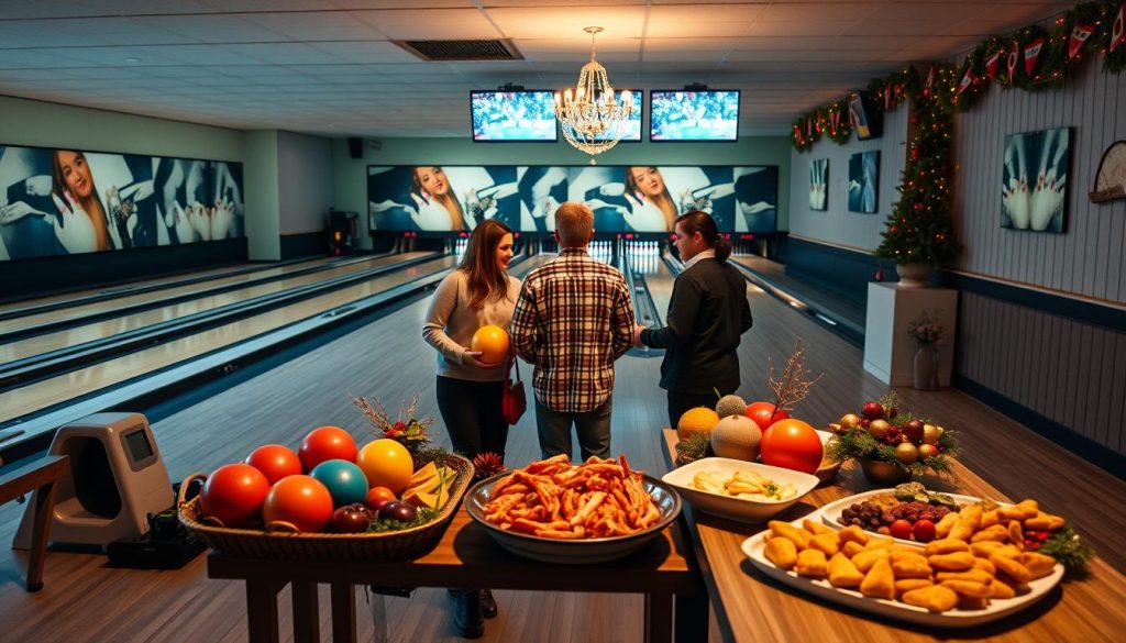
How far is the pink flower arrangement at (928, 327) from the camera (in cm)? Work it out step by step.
Edge pixels: (907, 330), (944, 330)
Real size: about 25.7 cm
Size in pixels = 944 - 907 = 37 px
Focal length: about 920 px
Depth = focal length * real size / size in pixels = 920 * 25.7 / 37 = 639.0 cm
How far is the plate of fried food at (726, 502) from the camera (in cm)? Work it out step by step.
Edge pixels: (660, 478), (799, 501)
Real size: about 26.9 cm
Size in pixels = sqrt((799 - 660)^2 + (501 - 478)^2) = 141 px
Depth = focal length * real size / size in pixels = 920 * 26.9 / 141 = 175.5 cm
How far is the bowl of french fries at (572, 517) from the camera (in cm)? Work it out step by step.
Edge pixels: (464, 507), (681, 507)
Real size: about 38.1 cm
Size in pixels = 681 - 464 = 217 px
Depth = focal length * real size / size in pixels = 920 * 38.1 / 217 = 161.5 cm
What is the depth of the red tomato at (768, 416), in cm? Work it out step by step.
Edge pixels: (745, 410), (790, 415)
Real size: about 10.4 cm
Size in pixels = sqrt((790 - 745)^2 + (415 - 410)^2) = 45 px
Depth = focal length * real size / size in pixels = 920 * 10.4 / 45 = 212.6 cm
